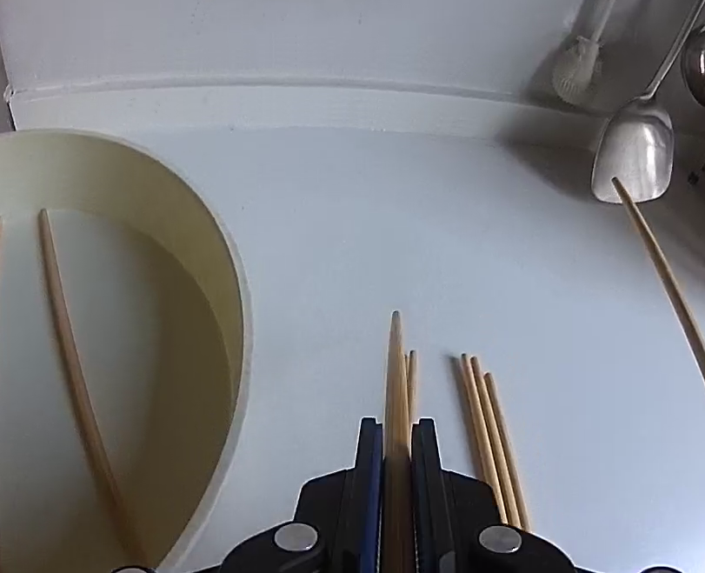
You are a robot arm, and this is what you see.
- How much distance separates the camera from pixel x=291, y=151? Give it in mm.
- I'd say 402 mm.
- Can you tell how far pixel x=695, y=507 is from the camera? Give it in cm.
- 26.2 cm, roughly.
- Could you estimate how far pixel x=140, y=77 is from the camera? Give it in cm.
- 37.4 cm.
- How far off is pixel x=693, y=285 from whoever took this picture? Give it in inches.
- Roughly 15.1 in from the viewpoint.
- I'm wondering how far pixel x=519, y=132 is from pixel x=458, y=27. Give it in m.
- That's roughly 0.119 m.
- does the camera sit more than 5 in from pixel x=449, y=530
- nope
